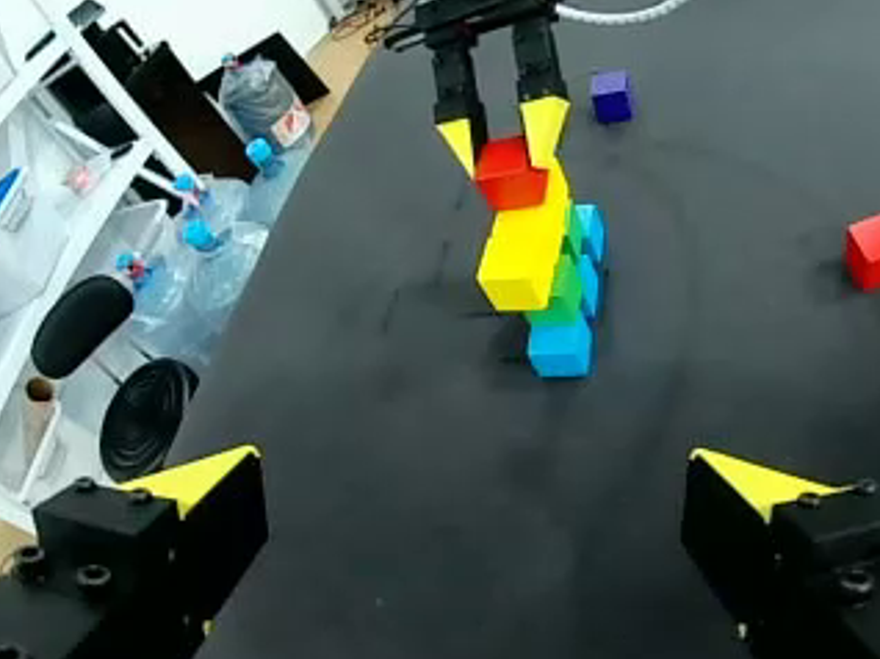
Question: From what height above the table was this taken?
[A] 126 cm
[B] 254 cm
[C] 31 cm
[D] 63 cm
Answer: [C] 31 cm

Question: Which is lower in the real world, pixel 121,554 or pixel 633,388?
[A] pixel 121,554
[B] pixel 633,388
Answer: [B] pixel 633,388

